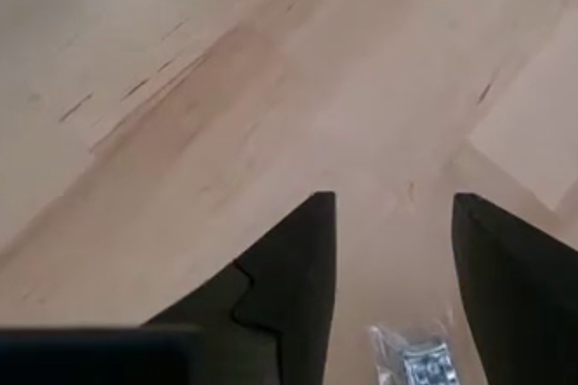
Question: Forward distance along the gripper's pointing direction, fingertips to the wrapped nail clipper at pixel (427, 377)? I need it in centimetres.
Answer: Approx. 3.9 cm.

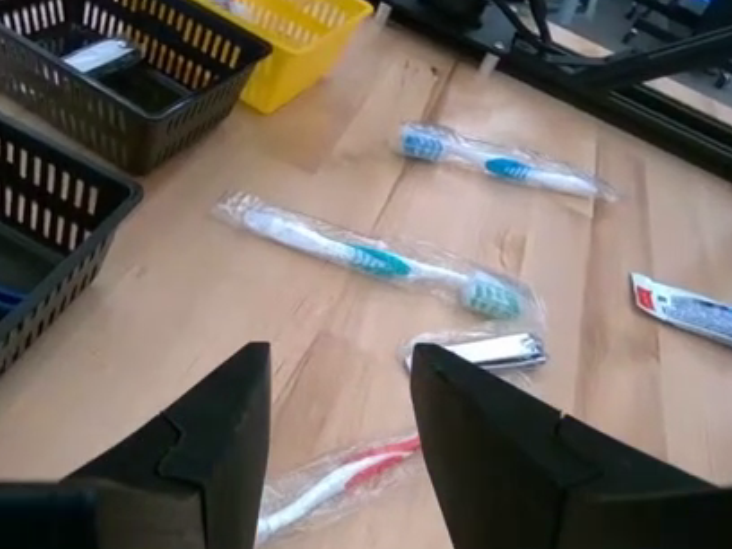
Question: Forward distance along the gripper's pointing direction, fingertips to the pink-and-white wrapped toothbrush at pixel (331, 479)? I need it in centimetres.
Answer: Approx. 9.5 cm.

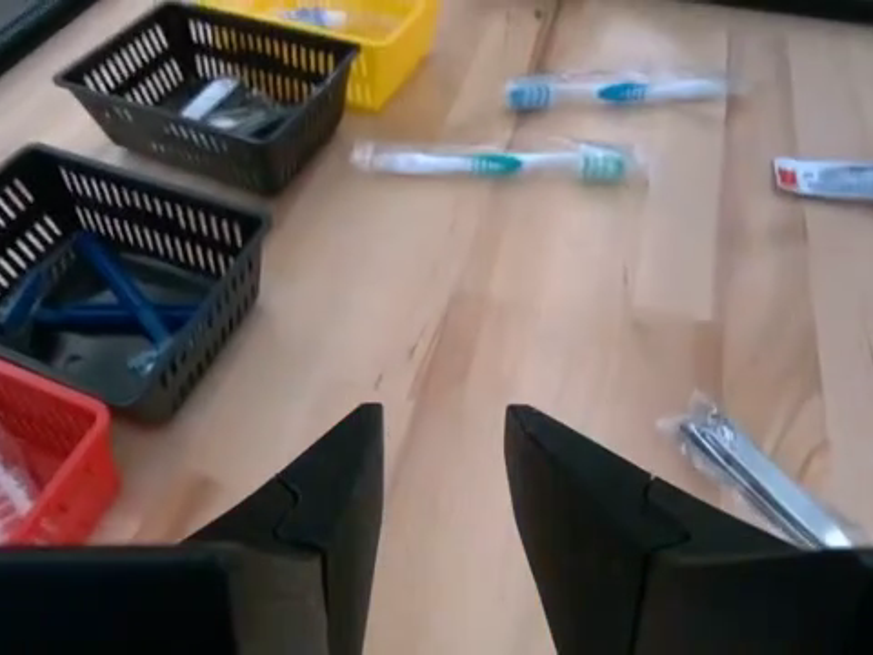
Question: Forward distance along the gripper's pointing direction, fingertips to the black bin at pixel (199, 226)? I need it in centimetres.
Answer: Approx. 20.2 cm.

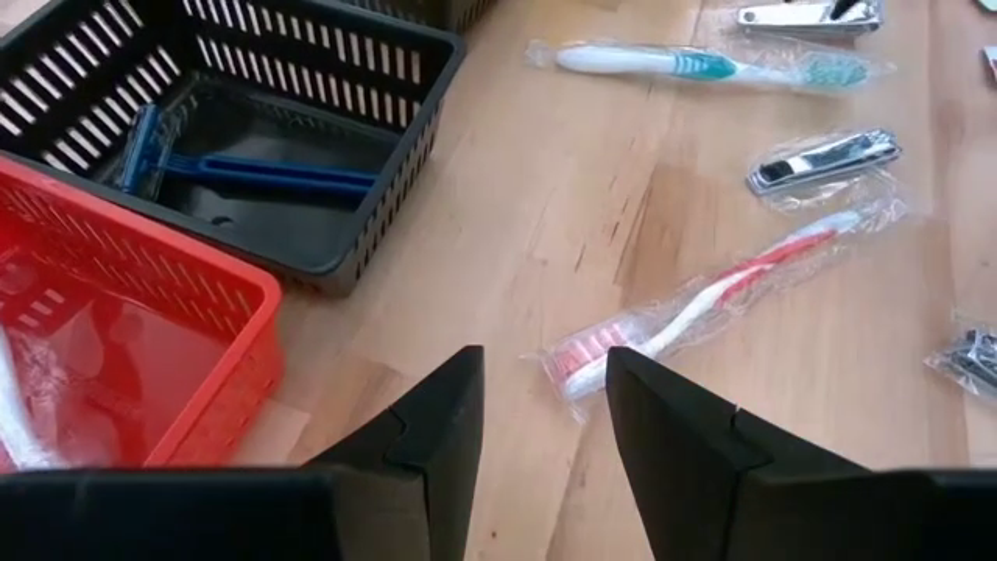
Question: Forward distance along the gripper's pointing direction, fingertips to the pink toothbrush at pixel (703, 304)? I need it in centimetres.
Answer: Approx. 9.7 cm.

